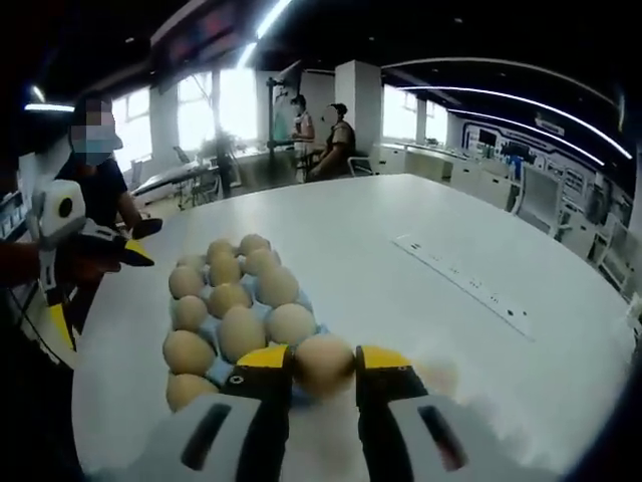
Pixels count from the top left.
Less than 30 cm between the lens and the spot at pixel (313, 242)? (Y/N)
N.
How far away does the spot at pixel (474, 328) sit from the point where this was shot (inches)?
7.6 in from the camera.
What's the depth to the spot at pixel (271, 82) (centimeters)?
The spot at pixel (271, 82) sits about 137.1 cm away.
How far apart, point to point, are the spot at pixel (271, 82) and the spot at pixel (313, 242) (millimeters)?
Roughly 1794 mm.
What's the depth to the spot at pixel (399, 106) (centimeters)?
428.9 cm or so.
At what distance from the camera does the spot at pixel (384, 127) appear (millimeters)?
I'd say 4303 mm.
